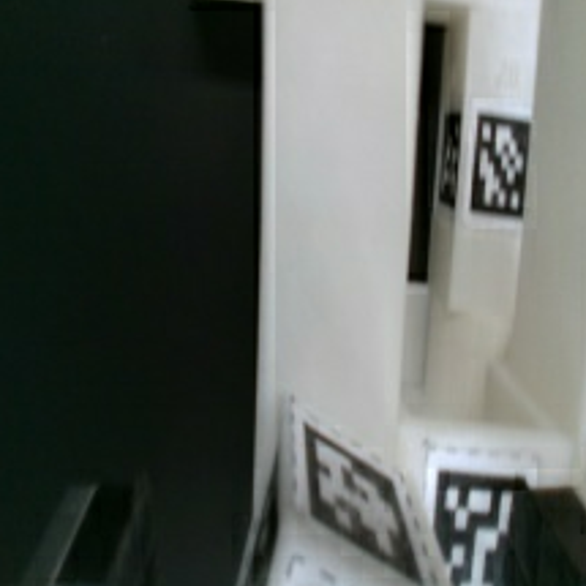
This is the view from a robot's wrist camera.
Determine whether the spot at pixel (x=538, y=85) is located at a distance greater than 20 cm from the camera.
No.
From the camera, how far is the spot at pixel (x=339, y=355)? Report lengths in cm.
That's 9.3 cm.
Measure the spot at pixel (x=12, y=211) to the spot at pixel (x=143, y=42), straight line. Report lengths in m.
I get 0.070 m.
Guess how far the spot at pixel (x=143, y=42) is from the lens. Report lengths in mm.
Its depth is about 179 mm.
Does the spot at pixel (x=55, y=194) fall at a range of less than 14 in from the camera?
Yes.
